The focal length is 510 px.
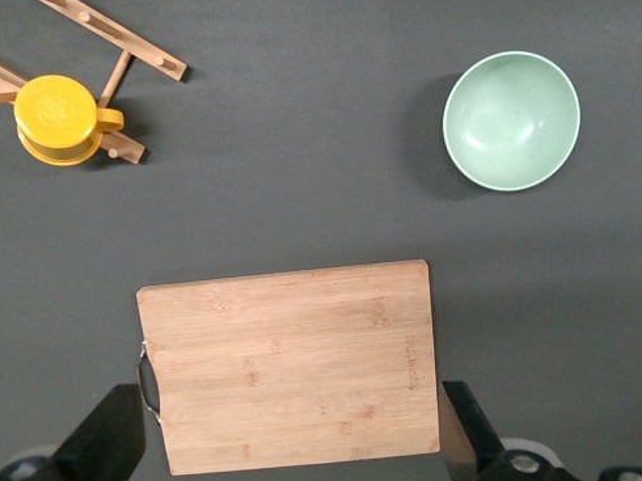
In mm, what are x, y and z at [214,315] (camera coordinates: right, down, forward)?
(-122, 85, 584)

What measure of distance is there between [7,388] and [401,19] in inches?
24.83

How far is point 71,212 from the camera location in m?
0.574

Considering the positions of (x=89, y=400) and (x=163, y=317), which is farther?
(x=89, y=400)

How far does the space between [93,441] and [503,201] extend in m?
0.521

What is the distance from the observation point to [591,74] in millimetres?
533

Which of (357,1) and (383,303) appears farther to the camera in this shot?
(383,303)

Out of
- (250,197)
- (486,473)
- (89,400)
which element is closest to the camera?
(486,473)

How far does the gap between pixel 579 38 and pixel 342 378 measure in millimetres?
455

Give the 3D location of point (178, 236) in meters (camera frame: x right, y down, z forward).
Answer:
(-0.161, -0.005, 0.578)

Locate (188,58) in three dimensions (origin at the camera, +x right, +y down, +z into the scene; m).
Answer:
(-0.142, -0.195, 0.535)

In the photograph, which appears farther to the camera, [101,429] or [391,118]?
[391,118]

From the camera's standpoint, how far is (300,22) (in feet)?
1.725

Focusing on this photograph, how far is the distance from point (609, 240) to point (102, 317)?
23.35 inches

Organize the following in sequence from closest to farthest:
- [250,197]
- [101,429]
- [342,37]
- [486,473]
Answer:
[486,473] → [101,429] → [342,37] → [250,197]

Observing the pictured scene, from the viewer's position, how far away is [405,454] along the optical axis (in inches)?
24.39

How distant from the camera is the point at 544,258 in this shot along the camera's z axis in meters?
0.578

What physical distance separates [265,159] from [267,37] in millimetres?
129

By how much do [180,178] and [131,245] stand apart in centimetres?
9.7

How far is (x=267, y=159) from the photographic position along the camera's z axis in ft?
1.830

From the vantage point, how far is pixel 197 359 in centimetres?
59.6

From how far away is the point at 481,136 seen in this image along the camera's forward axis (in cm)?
53.7

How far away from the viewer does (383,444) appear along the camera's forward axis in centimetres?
61.7
